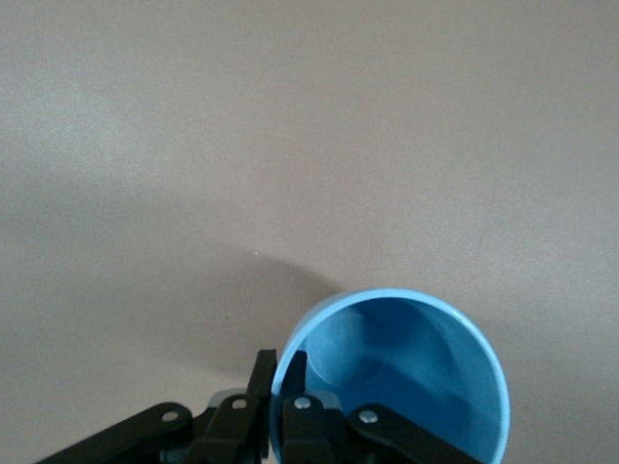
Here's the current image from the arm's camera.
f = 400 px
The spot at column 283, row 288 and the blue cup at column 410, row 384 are 90 mm apart.
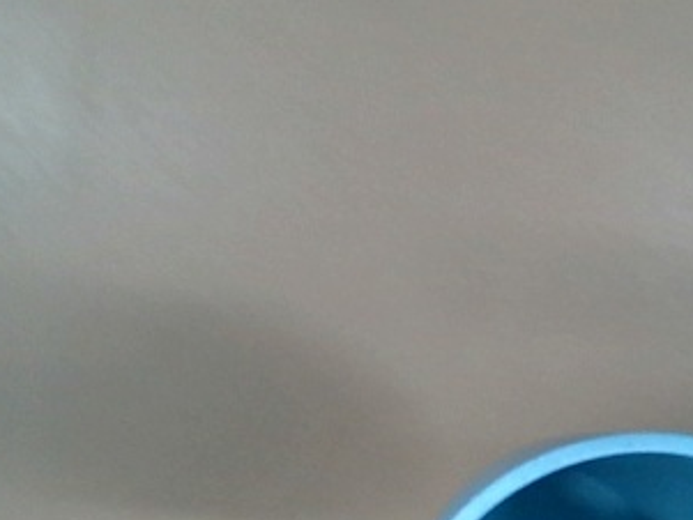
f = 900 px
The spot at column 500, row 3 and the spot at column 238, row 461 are 189 mm apart.
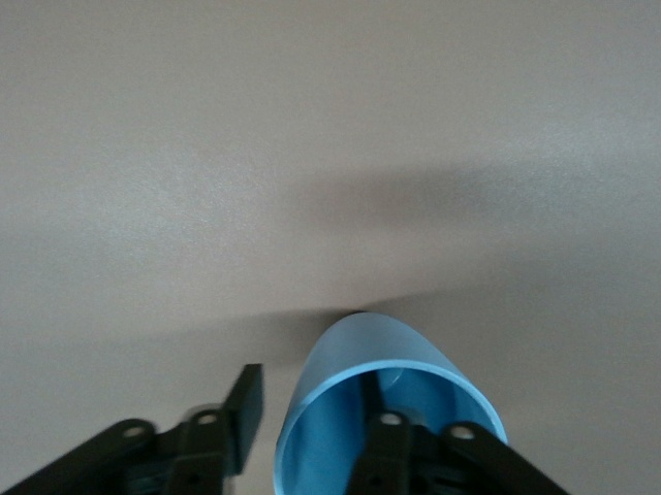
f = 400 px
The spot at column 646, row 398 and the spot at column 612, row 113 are 166 mm apart.
